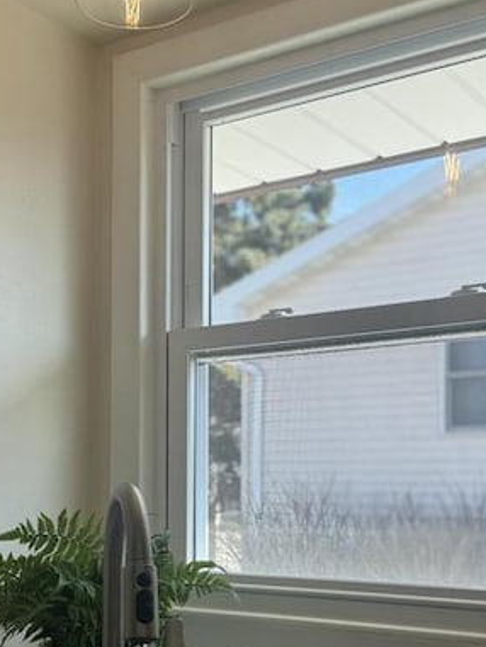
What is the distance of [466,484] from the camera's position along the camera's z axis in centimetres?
167

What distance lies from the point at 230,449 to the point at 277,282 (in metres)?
0.32

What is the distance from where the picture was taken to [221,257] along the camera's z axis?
201 centimetres

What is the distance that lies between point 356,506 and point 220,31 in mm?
906

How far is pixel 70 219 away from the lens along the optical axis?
6.61ft

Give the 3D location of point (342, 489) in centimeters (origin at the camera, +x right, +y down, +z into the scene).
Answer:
(17, 29, 179)

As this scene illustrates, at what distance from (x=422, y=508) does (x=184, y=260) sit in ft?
2.22

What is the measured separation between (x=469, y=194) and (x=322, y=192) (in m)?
0.28

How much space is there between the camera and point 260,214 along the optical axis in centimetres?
197

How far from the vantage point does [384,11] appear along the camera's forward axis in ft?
5.90

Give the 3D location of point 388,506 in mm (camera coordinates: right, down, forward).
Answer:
(247, 313, 1739)

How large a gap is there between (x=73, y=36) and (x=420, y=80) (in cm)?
69

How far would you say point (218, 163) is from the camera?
2.05m

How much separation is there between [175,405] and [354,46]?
2.36 feet

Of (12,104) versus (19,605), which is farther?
(12,104)

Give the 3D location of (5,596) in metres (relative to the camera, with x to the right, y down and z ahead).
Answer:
(-0.37, 0.43, 1.55)

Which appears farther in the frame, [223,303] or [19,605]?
[223,303]

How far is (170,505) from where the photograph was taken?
75.5 inches

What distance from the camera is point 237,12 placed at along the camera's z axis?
1955mm

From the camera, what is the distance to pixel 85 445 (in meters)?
1.99

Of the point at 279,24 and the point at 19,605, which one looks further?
the point at 279,24
